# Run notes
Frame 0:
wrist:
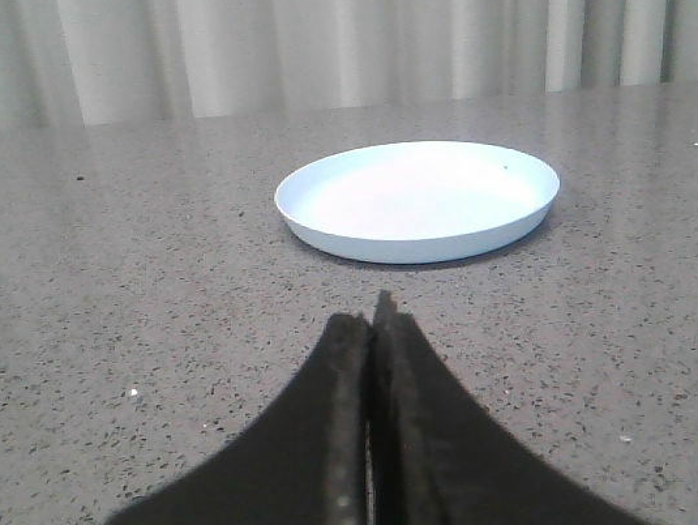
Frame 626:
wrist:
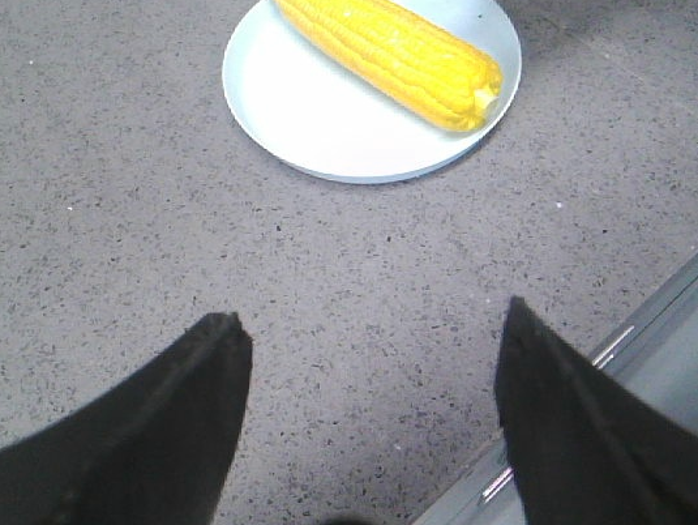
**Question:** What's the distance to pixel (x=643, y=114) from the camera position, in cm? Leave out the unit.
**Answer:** 37.1

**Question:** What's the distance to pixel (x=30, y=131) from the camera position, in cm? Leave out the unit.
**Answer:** 40.7

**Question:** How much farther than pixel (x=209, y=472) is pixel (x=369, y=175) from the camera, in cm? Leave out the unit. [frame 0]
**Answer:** 41.9

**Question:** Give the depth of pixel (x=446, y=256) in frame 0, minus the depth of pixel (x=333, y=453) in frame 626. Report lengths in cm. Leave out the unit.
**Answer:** 5.3

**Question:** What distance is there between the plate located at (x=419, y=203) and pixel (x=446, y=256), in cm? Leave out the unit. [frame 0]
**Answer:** 9.9

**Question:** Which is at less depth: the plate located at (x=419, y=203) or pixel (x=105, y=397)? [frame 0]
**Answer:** pixel (x=105, y=397)

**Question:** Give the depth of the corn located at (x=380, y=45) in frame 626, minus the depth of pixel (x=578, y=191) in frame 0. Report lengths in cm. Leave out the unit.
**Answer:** -8.4

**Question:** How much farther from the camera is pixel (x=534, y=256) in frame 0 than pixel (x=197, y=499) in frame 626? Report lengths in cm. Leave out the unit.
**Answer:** 25.3

